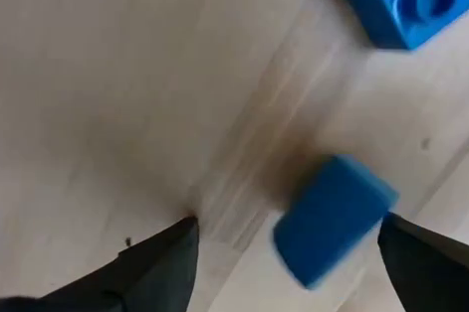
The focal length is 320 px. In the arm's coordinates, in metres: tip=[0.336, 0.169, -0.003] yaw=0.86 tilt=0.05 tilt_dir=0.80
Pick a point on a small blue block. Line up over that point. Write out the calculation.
Small blue block: at (348, 199)
Spot straight below the gripper: (289, 229)
Offset right in the image ~ 0.013 m
Offset up in the image ~ 0.018 m
Image right, in the arm's axes = (cos(yaw), sin(yaw)) = (cos(0.86), sin(0.86)) = (0.652, 0.758)
Image up, in the arm's axes = (-sin(yaw), cos(yaw)) = (-0.758, 0.652)
Move = offset right * image right + offset up * image up = 0.013 * (0.652, 0.758) + 0.018 * (-0.758, 0.652) = (-0.005, 0.022) m
Target = tip + move = (0.336, 0.169) + (-0.005, 0.022) = (0.331, 0.191) m
Distance to move = sqrt((-0.005)**2 + 0.022**2) = 0.023 m
Lined up already (within 0.02 m)? 0.023 >= 0.02, so no
